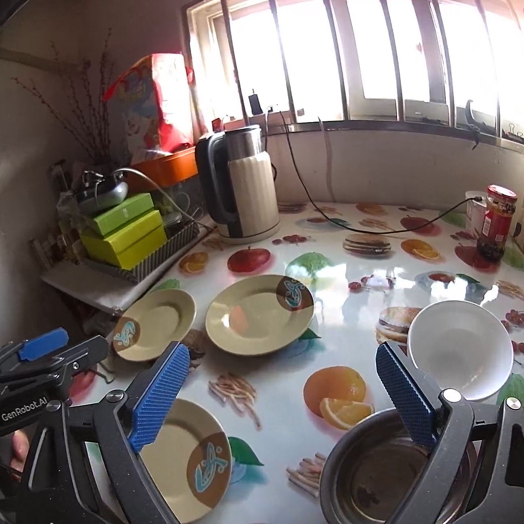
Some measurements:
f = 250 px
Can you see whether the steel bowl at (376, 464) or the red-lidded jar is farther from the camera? The red-lidded jar.
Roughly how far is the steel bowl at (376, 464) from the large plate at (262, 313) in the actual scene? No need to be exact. Around 9 inches.
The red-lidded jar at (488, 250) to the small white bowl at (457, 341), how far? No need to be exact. Around 11 inches.
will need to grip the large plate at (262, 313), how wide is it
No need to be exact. Around 6 inches.
